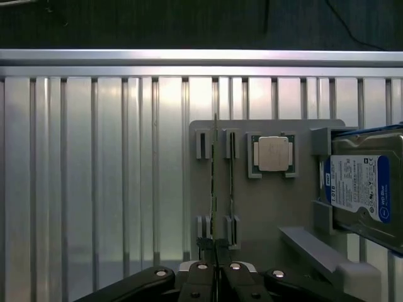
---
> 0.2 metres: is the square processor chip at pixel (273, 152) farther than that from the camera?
Yes.
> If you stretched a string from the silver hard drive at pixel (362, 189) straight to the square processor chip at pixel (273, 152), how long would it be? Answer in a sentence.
It comes to 0.105 metres.
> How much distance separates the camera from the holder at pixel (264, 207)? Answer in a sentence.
The depth is 0.321 metres.
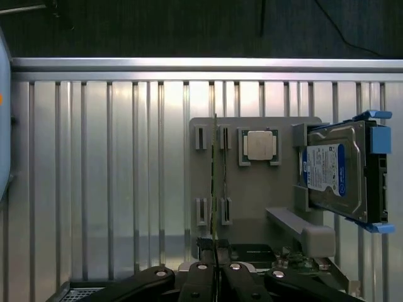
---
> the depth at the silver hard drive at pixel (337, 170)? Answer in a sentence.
The camera is 0.281 metres from the silver hard drive at pixel (337, 170).
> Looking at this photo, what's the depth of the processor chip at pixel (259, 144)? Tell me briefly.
About 0.370 metres from the camera.
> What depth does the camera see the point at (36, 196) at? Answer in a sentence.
I'd say 0.377 metres.
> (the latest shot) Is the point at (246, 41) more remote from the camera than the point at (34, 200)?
Yes.
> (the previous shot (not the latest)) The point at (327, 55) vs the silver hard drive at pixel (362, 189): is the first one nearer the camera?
No.
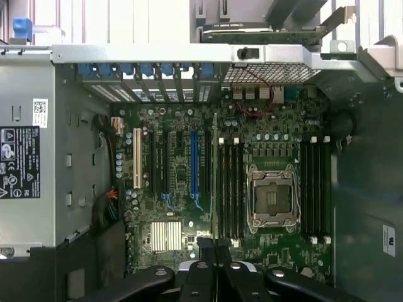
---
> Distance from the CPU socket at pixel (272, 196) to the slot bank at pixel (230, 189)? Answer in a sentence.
My estimate is 0.064 metres.
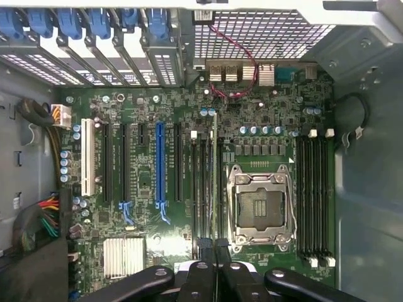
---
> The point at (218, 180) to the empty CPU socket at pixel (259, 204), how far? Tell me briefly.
About 0.056 metres, straight-line.
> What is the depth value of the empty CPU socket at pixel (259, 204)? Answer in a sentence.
The camera is 0.290 metres from the empty CPU socket at pixel (259, 204).
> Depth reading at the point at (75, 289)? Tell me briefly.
Estimated at 0.280 metres.
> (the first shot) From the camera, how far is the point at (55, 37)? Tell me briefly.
Close to 1.172 metres.
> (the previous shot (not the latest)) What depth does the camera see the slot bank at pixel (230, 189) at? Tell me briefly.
Close to 0.367 metres.
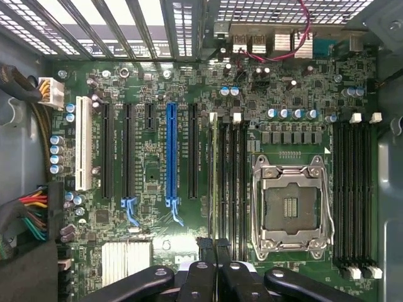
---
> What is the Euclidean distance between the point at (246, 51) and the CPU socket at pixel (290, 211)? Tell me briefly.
Close to 0.160 metres.
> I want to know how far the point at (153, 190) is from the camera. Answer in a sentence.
I'd estimate 0.241 metres.
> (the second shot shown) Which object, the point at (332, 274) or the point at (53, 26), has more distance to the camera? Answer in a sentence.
The point at (53, 26) sits farther back.
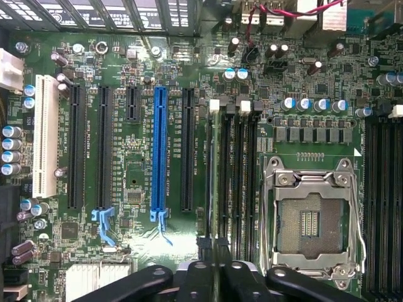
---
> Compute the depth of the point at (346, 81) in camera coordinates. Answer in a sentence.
Its depth is about 0.196 metres.
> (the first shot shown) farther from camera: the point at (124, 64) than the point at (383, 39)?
No.
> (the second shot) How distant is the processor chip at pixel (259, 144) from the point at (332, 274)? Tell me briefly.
~0.190 metres
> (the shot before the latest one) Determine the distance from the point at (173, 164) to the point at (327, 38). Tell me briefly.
Approximately 0.188 metres.
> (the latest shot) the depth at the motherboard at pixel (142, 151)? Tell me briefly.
Somewhere near 0.189 metres.
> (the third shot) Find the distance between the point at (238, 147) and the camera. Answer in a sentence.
That's 0.366 metres.
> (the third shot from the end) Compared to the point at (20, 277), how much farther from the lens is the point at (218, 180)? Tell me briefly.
By about 0.097 metres.
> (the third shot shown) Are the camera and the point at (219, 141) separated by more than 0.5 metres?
No.
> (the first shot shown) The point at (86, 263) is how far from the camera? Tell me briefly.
Depth: 0.320 metres.
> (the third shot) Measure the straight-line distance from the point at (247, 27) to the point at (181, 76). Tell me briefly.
Looks like 0.122 metres.
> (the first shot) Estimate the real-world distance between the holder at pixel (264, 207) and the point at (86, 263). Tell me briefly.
Estimated: 0.243 metres.
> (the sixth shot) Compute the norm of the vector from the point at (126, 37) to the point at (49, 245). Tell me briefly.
Around 0.169 metres, point to point.
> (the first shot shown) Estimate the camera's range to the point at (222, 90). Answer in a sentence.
It's 0.331 metres away.
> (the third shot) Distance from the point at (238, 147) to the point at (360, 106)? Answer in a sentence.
It comes to 0.164 metres.
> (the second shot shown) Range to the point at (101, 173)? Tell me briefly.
Depth: 0.382 metres.
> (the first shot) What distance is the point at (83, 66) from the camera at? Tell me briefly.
About 0.329 metres from the camera.
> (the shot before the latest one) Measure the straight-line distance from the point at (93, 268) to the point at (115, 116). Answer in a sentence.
It comes to 0.149 metres.
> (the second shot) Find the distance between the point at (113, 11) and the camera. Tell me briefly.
Close to 1.257 metres.
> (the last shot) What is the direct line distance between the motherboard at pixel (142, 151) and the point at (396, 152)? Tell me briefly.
Around 0.200 metres, point to point.
